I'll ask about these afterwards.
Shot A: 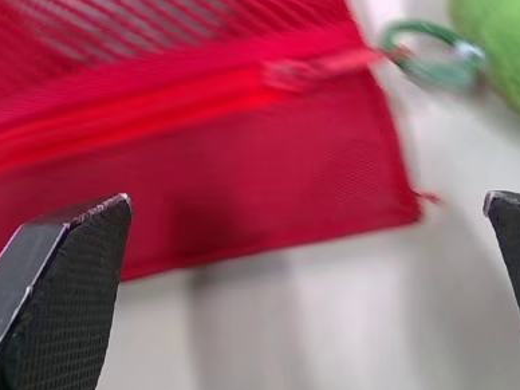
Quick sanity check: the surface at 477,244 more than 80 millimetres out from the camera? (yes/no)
Yes
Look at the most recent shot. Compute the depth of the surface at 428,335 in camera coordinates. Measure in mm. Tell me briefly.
About 105 millimetres from the camera.
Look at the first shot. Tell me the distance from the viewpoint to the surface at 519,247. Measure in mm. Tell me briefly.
It's 90 millimetres away.
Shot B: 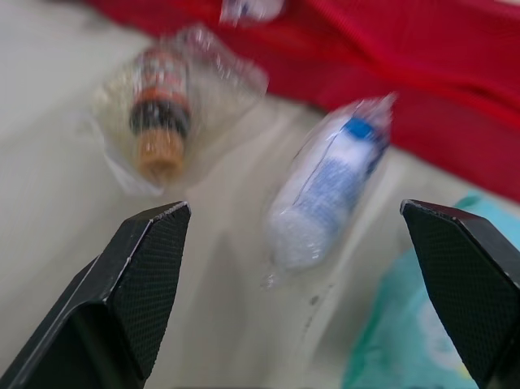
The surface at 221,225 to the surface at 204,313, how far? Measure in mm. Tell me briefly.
I'd say 34 millimetres.
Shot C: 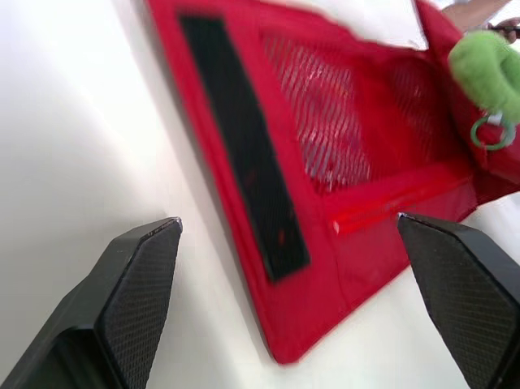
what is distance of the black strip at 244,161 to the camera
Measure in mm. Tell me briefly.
The black strip at 244,161 sits about 118 millimetres away.
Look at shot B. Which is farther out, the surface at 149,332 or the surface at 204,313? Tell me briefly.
The surface at 204,313 is further away.
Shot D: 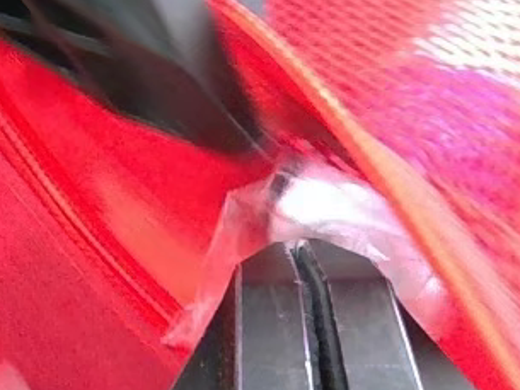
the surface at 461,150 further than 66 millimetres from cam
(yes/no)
Yes
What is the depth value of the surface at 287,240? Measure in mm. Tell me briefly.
The surface at 287,240 sits about 93 millimetres away.
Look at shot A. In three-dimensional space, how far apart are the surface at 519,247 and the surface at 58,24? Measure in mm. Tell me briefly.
Looks like 117 millimetres.
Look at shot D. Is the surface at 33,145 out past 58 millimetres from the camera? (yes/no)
Yes
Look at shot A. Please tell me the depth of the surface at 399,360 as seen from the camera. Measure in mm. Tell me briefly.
The surface at 399,360 sits about 104 millimetres away.
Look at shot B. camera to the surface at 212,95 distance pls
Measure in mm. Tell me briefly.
I'd estimate 159 millimetres.
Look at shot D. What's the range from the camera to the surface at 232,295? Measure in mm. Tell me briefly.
Looks like 76 millimetres.
